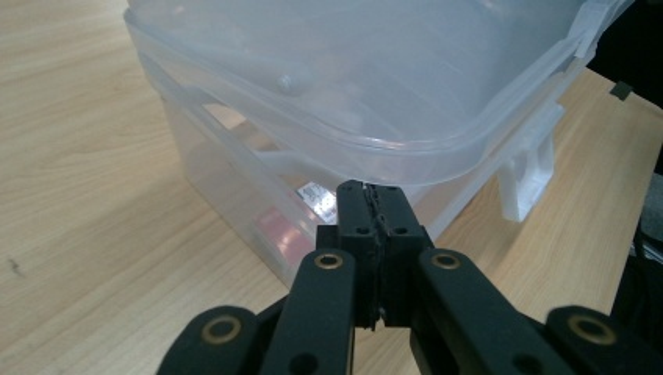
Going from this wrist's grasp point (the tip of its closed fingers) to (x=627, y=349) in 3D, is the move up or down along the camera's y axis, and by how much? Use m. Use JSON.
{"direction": "down", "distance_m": 0.017}

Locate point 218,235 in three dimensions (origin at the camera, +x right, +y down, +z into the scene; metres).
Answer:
(-0.078, 0.033, 0.233)

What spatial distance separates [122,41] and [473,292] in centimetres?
39.3

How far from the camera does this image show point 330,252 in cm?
7.6

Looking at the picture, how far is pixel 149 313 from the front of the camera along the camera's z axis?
0.645 ft

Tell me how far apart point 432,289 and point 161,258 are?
0.201 m

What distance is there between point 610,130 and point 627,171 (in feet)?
0.219

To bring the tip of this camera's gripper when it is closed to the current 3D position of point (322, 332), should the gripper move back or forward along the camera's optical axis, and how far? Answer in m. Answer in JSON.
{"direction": "back", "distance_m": 0.059}

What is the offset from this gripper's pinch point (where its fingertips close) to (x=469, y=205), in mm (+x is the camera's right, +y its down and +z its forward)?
(109, 8, 177)

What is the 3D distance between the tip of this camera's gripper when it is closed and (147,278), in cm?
16.2

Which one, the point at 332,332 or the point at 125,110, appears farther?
the point at 125,110

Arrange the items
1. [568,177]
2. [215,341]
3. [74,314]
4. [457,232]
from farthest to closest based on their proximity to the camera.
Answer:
1. [568,177]
2. [457,232]
3. [74,314]
4. [215,341]

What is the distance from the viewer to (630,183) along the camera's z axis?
0.349 meters

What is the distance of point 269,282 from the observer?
8.66 inches

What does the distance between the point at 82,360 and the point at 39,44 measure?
0.291 m

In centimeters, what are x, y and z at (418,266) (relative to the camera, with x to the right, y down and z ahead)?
(1.9, 1.7, 7.3)

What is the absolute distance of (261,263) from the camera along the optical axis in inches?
8.93

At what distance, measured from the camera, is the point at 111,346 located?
0.184m

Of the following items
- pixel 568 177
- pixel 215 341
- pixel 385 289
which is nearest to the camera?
pixel 215 341

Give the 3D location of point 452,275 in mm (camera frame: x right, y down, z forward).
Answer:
(24, 18, 68)

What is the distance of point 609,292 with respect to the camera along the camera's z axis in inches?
10.38

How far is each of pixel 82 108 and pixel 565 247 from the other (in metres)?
0.416

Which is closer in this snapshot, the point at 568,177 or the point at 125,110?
the point at 125,110

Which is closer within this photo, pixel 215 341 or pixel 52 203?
pixel 215 341

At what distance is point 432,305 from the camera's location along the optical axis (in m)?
0.066

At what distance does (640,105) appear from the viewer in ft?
1.479

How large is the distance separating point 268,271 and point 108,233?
4.20 inches
